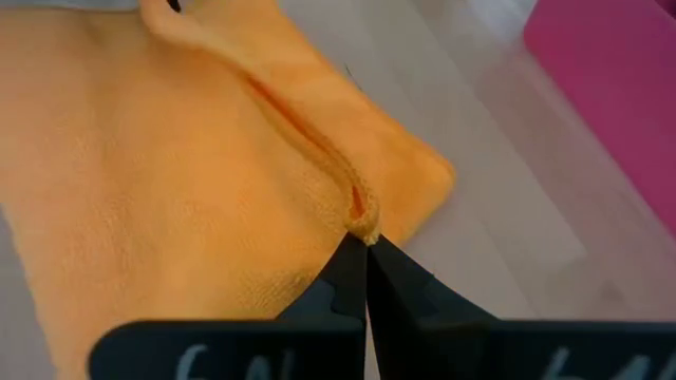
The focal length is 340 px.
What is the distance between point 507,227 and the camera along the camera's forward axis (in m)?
0.172

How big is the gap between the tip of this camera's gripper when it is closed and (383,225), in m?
0.051

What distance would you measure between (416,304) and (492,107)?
18.5 cm

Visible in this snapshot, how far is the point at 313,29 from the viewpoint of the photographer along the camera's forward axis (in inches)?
8.82

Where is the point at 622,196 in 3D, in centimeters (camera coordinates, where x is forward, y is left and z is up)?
(19.1, -16.1, -0.3)

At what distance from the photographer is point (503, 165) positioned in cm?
19.1

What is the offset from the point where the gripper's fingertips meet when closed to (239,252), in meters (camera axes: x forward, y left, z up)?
(0.036, 0.052, -0.008)

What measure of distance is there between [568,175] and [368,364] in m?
0.154

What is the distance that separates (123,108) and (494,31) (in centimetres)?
24.8

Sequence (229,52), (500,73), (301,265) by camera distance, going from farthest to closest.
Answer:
(500,73), (229,52), (301,265)

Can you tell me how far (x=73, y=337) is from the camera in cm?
12.4

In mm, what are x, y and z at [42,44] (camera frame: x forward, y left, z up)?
(184, 160, 79)

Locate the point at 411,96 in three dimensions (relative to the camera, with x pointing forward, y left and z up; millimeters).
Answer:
(206, -44, 57)

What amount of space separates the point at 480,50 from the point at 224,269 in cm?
21.7

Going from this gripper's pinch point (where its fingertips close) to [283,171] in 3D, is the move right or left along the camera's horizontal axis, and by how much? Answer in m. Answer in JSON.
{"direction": "left", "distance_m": 0.037}

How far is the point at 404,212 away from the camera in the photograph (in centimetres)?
16.3

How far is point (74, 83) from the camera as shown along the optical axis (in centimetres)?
17.6

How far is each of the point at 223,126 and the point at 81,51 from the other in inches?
3.68

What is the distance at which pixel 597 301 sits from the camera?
0.159 meters

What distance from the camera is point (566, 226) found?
17.7 cm

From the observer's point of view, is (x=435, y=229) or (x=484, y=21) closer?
(x=435, y=229)

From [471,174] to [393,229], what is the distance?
60 mm

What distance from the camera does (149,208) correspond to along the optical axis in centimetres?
15.0

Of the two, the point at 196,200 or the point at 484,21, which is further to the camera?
the point at 484,21

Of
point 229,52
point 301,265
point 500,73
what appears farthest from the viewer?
point 500,73

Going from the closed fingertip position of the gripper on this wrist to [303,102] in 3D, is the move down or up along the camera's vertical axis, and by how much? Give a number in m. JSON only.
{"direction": "up", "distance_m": 0.066}

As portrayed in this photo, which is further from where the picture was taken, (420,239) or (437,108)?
(437,108)
